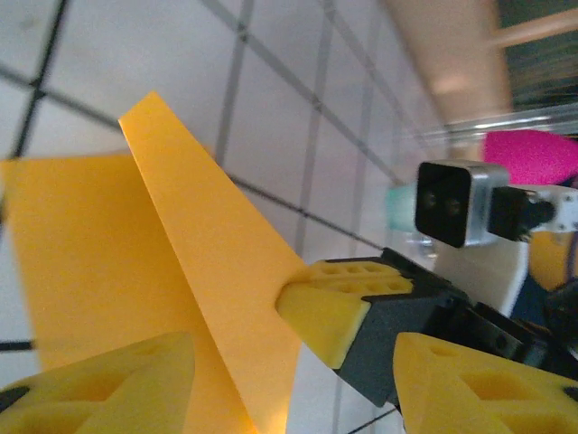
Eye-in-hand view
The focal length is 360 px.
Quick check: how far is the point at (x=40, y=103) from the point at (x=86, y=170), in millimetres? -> Looks like 31 millimetres.
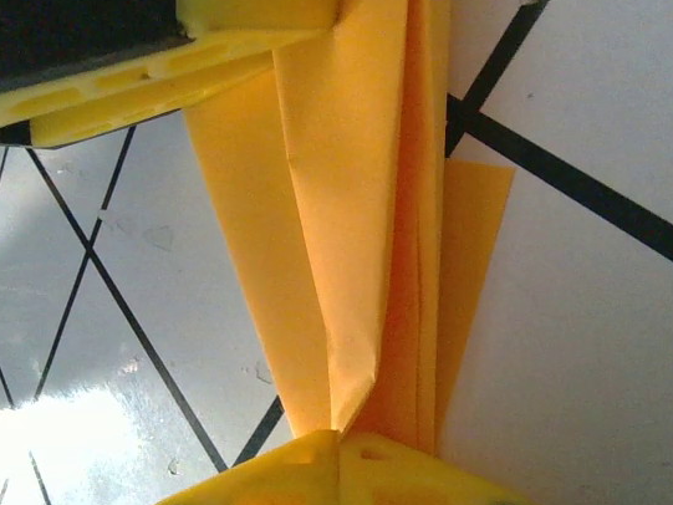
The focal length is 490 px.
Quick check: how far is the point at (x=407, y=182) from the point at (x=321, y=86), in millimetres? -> Looks like 24 millimetres.
